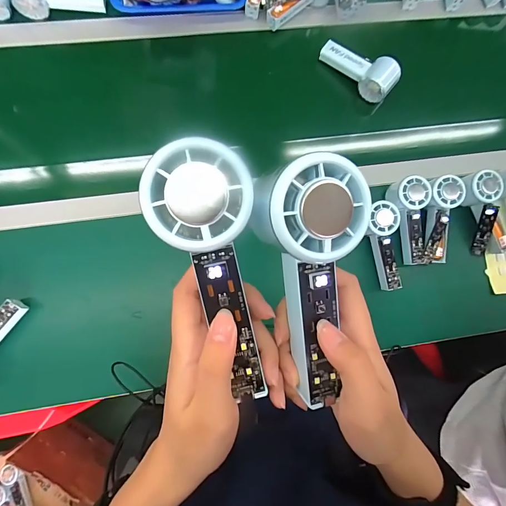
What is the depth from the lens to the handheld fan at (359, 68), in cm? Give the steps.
Edge pixels: (328, 39), (391, 90)
Real size across the line of sight: about 15.2 cm
Size in pixels = sqrt((391 - 328)^2 + (90 - 39)^2) = 81 px
Focal length: about 320 px
Depth = focal length * real size / size in pixels = 320 * 15.2 / 81 = 60.0 cm
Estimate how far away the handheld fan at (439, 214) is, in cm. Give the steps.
Edge pixels: (452, 174), (434, 262)
Real size across the line of sight: about 15.9 cm
Size in pixels = sqrt((452 - 434)^2 + (262 - 174)^2) = 90 px
Depth = focal length * real size / size in pixels = 320 * 15.9 / 90 = 56.5 cm
